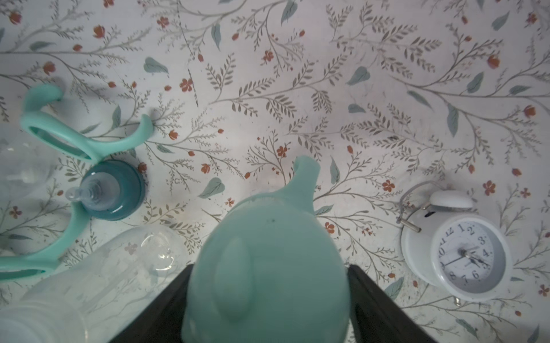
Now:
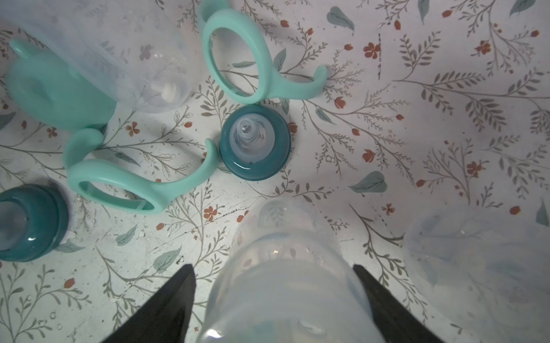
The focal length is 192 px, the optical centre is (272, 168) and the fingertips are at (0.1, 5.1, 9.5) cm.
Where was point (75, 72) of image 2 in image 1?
out of view
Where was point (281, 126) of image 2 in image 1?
[124, 172]
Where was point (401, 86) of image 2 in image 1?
[215, 106]
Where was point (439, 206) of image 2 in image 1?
[264, 187]
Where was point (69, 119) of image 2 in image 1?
out of view
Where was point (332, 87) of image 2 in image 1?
[164, 124]
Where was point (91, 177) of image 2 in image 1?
out of view
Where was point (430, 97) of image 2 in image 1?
[239, 108]
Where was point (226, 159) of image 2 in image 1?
[90, 212]
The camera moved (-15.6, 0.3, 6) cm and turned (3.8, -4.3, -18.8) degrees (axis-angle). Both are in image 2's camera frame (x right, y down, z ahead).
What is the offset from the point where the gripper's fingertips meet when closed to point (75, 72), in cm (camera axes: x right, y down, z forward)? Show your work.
Match in image 1: out of view, so can't triangulate
Depth ≈ 16.7 cm
Right of the camera ≈ -17.2 cm
Down from the camera ≈ -7.8 cm
Offset = (right, down, depth) - fingertips = (-17.2, -7.8, 16.7) - (0.1, 5.1, 9.5) = (-17.3, -12.9, 7.2) cm
Would closing now pinch that exact spot? no
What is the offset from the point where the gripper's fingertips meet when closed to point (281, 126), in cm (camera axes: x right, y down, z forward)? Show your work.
Match in image 1: (124, 172)
Lens distortion: small
Corrected for the turn = (124, 172) rotated by (-3.8, 4.3, 18.8) degrees = (150, 141)
Shift in x = 150 - 281 = -131 px
Pixels from centre = 150 - 272 = -122 px
Depth = (focal length · move right - pixels from centre · move ahead) / shift = (192 · (-15.6) - (-122) · 6) / (-131) = (-2995.2 - (-732)) / (-131) = -2263.2 / (-131) = 17.3 cm
Right of the camera ≈ 0.8 cm
Down from the camera ≈ -3.5 cm
Offset = (right, down, depth) - fingertips = (0.8, -3.5, 17.3) - (0.1, 5.1, 9.5) = (0.7, -8.6, 7.8) cm
Would closing now pinch that exact spot? no
